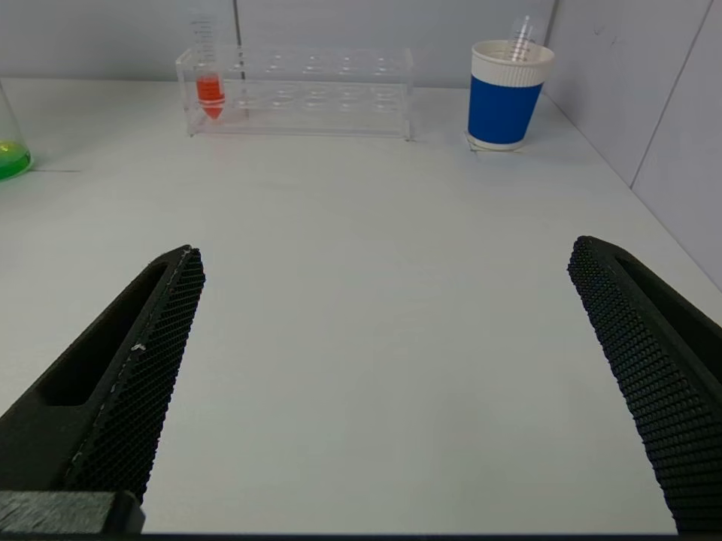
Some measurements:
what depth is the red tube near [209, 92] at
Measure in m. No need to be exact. It's roughly 0.50 m from the lens.
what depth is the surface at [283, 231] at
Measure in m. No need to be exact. It's roughly 0.38 m from the lens.
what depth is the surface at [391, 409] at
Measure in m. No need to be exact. It's roughly 0.25 m from the lens.
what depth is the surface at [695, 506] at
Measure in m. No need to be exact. It's roughly 0.08 m from the lens.
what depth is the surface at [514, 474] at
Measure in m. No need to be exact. It's roughly 0.23 m from the lens.
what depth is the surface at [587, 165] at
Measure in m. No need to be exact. It's roughly 0.49 m from the lens.
